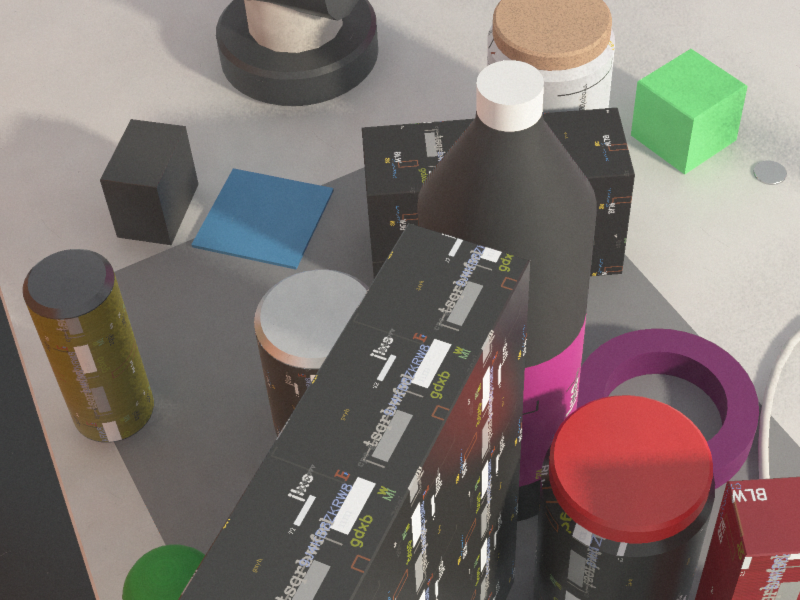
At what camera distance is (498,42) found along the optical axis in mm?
907

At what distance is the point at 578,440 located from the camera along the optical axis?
0.676m

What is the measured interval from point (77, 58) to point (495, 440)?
2.097 feet

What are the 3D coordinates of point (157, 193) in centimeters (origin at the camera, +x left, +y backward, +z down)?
(16.7, -92.8, -7.4)

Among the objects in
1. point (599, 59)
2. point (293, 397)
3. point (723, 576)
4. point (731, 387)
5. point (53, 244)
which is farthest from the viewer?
point (53, 244)

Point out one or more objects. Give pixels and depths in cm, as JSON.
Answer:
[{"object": "jar", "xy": [623, 503], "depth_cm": 65.2}, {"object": "cube", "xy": [688, 110], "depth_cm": 95.6}]

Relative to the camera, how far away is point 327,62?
1.038 metres

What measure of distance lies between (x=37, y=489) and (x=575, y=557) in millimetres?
1324

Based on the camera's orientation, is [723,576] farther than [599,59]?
No

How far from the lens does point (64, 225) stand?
0.987 m

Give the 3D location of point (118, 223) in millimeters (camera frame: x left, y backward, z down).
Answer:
(202, -963, -55)

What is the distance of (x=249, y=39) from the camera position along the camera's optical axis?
1.059 meters

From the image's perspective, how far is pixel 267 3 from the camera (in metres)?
1.014

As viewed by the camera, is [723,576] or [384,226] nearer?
[723,576]

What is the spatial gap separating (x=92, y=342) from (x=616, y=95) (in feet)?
1.569

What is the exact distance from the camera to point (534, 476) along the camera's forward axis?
0.778m

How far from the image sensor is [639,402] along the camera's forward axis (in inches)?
27.14

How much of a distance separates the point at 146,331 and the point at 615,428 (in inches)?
14.66
